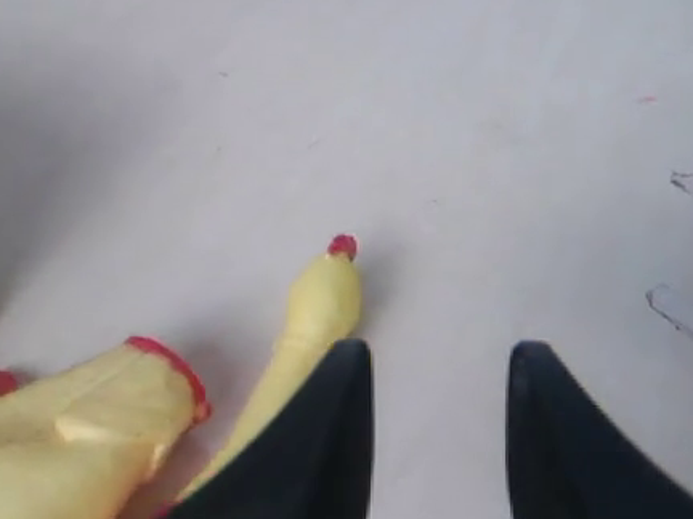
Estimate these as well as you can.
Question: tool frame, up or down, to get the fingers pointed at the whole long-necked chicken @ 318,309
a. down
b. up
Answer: a

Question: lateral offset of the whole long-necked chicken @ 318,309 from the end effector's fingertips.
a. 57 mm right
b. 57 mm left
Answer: b

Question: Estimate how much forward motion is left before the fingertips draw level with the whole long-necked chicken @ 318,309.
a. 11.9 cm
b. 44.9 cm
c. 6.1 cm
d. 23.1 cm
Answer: d

